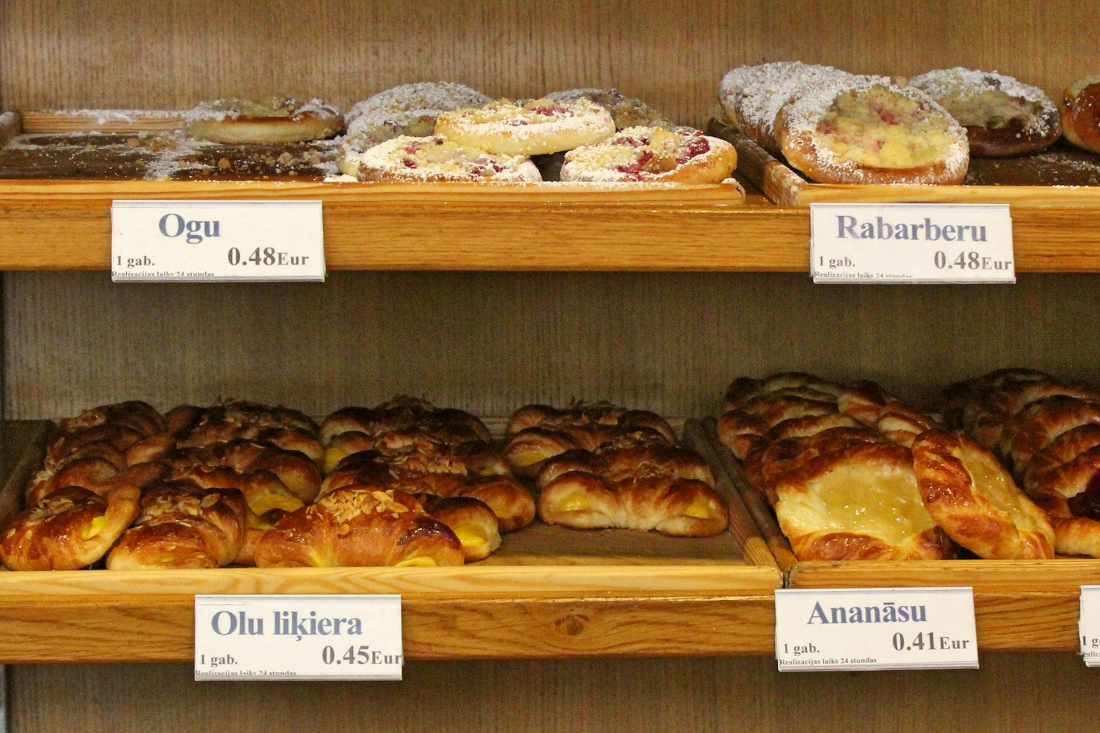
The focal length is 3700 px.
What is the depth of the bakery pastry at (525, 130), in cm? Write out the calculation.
Opposite edges: (434, 129), (615, 124)
Actual size ≈ 9.4 cm
Size in the image = sqrt((615 - 434)^2 + (129 - 124)^2) = 181 px
Distance from the camera = focal length * actual size / size in the image = 3700 * 9.4 / 181 = 192.2 cm
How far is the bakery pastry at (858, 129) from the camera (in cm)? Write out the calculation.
Opposite edges: (772, 129), (966, 131)
Actual size ≈ 9.9 cm
Size in the image = sqrt((966 - 772)^2 + (131 - 129)^2) = 194 px
Distance from the camera = focal length * actual size / size in the image = 3700 * 9.9 / 194 = 188.8 cm
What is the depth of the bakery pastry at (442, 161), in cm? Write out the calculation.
Opposite edges: (343, 164), (535, 164)
Actual size ≈ 9.6 cm
Size in the image = 535 - 343 = 192 px
Distance from the camera = focal length * actual size / size in the image = 3700 * 9.6 / 192 = 185.0 cm
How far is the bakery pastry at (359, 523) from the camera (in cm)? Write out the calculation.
Opposite edges: (256, 545), (461, 544)
Actual size ≈ 10.3 cm
Size in the image = sqrt((461 - 256)^2 + (545 - 544)^2) = 205 px
Distance from the camera = focal length * actual size / size in the image = 3700 * 10.3 / 205 = 185.9 cm
